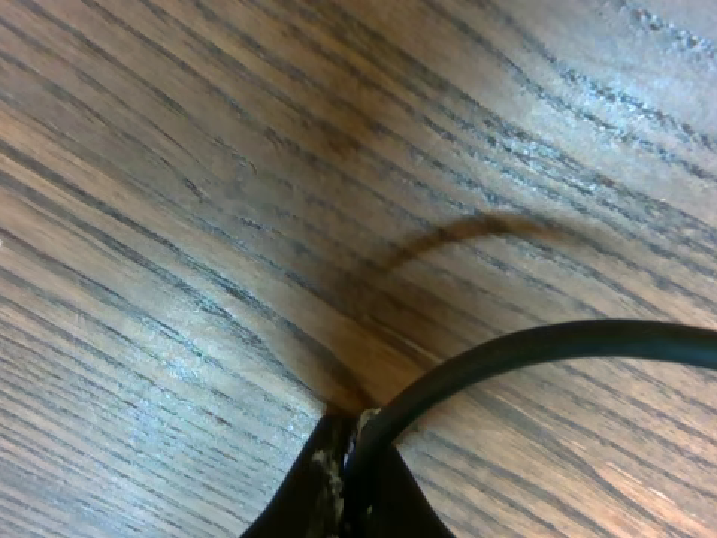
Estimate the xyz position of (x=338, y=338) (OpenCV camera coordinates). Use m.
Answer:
(-0.004, 0.013, 0.088)

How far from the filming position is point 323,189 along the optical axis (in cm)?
7.7

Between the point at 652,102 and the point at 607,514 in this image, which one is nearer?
the point at 652,102

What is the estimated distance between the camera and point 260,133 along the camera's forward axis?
7.5 centimetres

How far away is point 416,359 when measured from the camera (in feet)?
0.290

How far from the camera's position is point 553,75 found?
7.0cm

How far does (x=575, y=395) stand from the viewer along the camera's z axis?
0.090 meters

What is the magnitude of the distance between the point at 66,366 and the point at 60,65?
0.055 meters

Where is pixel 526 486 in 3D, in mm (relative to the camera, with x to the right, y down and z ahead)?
(34, 44, 99)

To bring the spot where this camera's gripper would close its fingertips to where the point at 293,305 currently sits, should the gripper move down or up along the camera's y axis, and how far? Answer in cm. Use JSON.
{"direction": "up", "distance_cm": 2.8}

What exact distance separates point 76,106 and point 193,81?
20 mm

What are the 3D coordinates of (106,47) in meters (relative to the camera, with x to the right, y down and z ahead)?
(-0.038, -0.033, 0.072)

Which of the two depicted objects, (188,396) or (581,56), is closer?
(581,56)

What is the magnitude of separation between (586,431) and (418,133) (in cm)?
6.5

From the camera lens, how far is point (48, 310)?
8.9cm

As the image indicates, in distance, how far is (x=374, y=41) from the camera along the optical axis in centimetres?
6.9

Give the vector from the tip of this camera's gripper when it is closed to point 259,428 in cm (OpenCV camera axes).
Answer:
(-1.9, -0.2, 0.1)

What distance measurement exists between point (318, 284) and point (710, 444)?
81 mm

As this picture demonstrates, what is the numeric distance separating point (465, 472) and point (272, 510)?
0.168 feet

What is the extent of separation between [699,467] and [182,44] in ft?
0.393

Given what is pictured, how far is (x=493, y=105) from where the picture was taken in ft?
0.236

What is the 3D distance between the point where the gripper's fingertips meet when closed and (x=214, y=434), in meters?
0.028

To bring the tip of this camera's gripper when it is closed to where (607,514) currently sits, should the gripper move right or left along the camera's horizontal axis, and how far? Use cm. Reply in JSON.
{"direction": "right", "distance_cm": 5.3}

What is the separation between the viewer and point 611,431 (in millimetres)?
92
